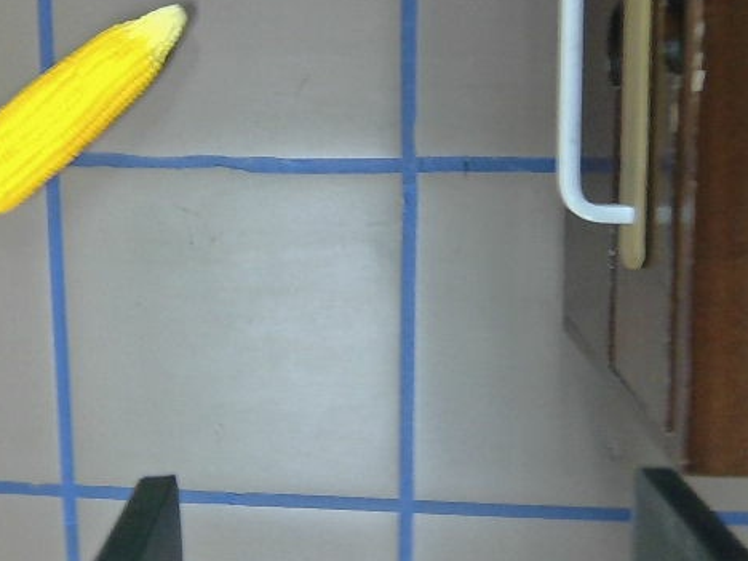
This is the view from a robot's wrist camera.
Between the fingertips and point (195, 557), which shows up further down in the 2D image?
point (195, 557)
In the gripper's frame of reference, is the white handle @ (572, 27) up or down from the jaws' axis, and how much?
up by 12.2cm
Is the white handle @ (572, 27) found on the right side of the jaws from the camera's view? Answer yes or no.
yes
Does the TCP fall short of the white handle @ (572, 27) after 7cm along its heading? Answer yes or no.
yes
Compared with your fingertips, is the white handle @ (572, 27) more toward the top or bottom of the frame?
top
